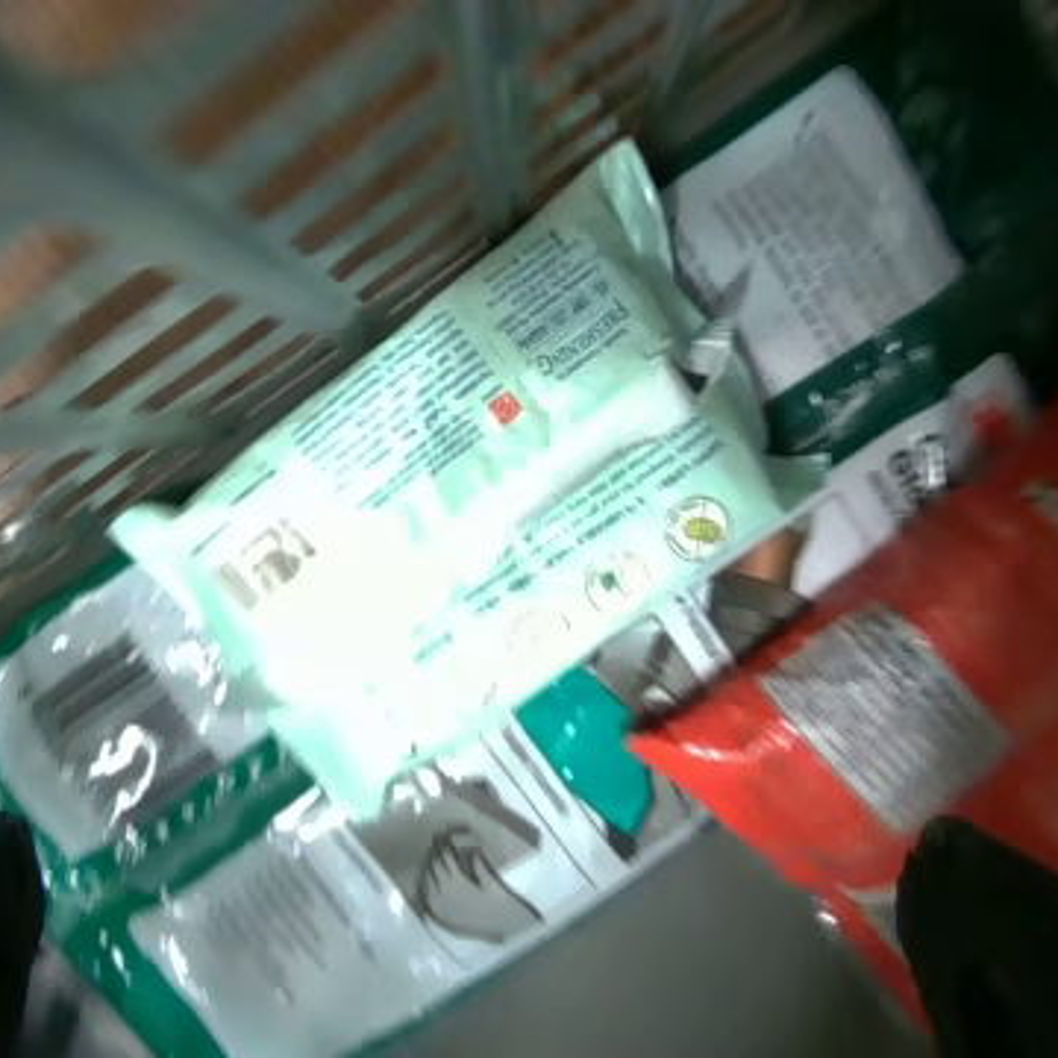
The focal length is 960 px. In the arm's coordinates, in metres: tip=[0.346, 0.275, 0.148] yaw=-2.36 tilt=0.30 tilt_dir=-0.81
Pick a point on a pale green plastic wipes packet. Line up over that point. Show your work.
Pale green plastic wipes packet: at (504, 486)
Where the gripper would land: (454, 618)
Error right in the picture ≈ 0.009 m
Error up in the picture ≈ 0.028 m
Picture right, in the arm's axes = (cos(yaw), sin(yaw)) = (cos(-2.36), sin(-2.36)) = (-0.710, -0.704)
Picture up, in the arm's axes = (-sin(yaw), cos(yaw)) = (0.704, -0.710)
Move = error right * picture right + error up * picture up = 0.009 * (-0.710, -0.704) + 0.028 * (0.704, -0.710) = (0.013, -0.026) m
Target = tip + move = (0.346, 0.275) + (0.013, -0.026) = (0.359, 0.249) m
Distance to move = sqrt(0.013^2 + (-0.026)^2) = 0.029 m
Lined up to begin with (within 0.02 m)? 0.029 >= 0.02, so no
